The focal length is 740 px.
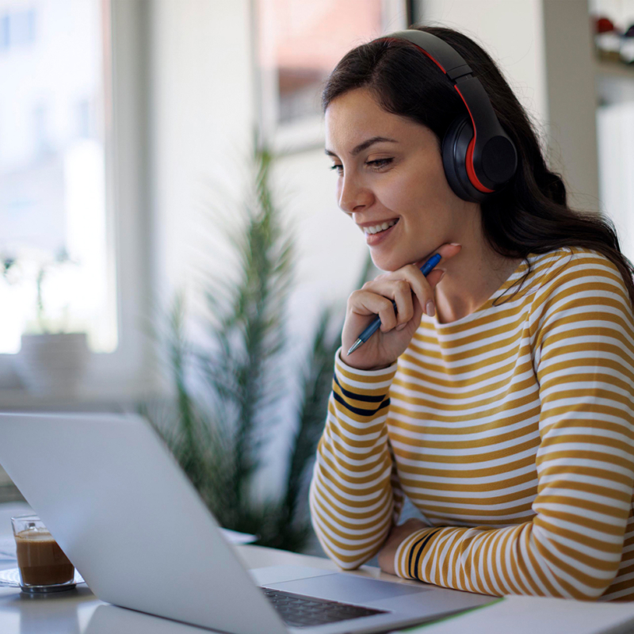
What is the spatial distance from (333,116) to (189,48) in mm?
1925

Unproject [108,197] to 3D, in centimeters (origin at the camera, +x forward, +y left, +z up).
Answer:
(290, 81, 47)

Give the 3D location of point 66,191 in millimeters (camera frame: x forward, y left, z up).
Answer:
(2799, 947, 474)

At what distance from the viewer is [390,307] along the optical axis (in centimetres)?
99

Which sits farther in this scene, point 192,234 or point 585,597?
point 192,234

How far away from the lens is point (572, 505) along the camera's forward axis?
2.51 ft

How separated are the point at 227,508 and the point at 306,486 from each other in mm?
234

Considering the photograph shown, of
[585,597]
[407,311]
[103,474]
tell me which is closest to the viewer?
[103,474]

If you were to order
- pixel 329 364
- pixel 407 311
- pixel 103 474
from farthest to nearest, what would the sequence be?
pixel 329 364
pixel 407 311
pixel 103 474

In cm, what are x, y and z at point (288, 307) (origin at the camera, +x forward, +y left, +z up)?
(236, 9, 3)

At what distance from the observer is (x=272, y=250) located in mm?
2166

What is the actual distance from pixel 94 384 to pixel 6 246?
59 cm

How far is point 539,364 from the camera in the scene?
35.2 inches

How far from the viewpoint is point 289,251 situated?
2168 millimetres

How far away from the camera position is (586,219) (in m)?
1.03

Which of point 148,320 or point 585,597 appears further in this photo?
point 148,320

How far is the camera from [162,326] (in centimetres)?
269

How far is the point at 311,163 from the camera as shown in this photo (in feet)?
7.52

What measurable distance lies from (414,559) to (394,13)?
1.57 metres

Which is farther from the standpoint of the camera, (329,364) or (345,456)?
(329,364)

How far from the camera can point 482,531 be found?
0.87 metres

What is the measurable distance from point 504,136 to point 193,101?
201 centimetres

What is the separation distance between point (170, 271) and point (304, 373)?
0.95m
